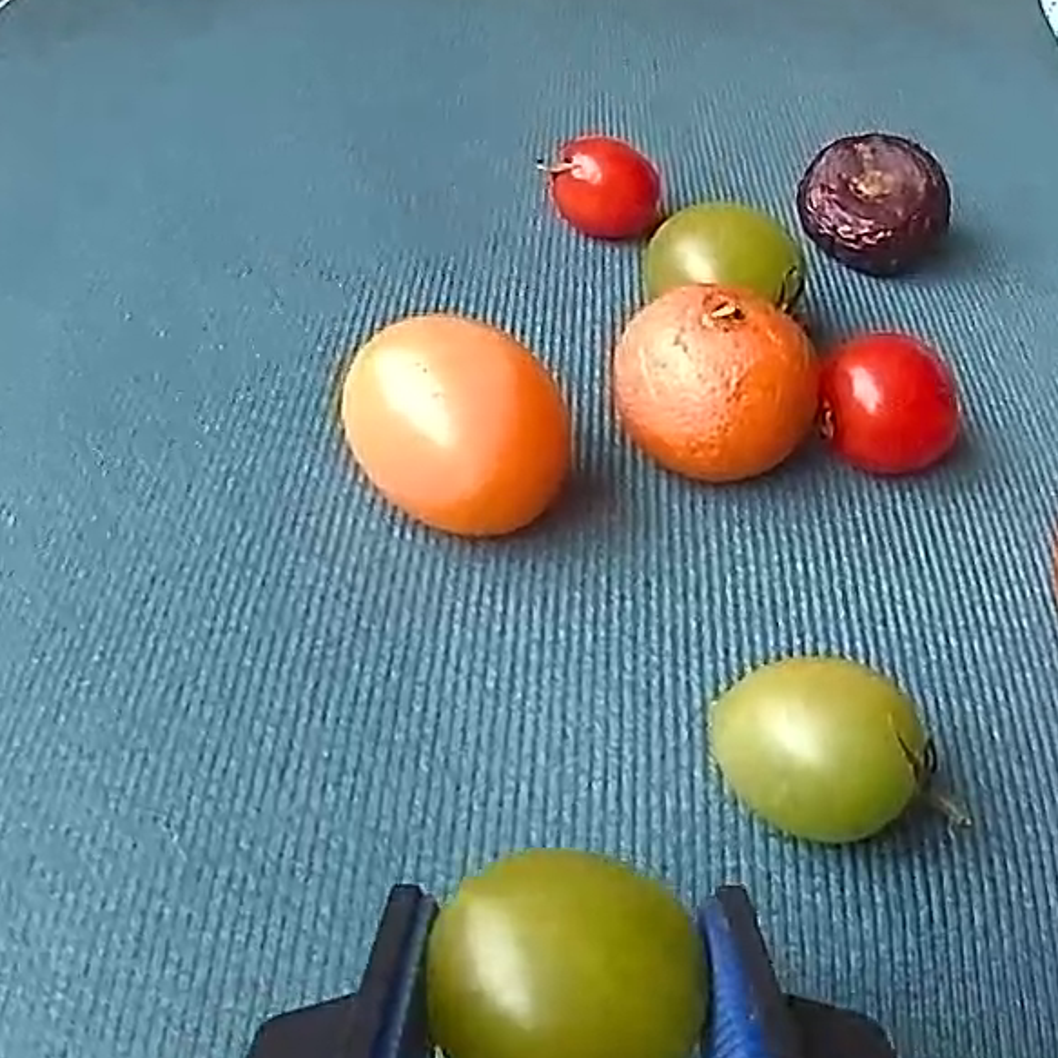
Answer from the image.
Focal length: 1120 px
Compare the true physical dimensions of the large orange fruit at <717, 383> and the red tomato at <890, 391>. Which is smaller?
The red tomato
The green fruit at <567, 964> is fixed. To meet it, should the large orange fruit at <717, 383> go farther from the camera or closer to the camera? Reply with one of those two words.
Closer
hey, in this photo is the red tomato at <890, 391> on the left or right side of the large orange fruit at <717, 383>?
Right
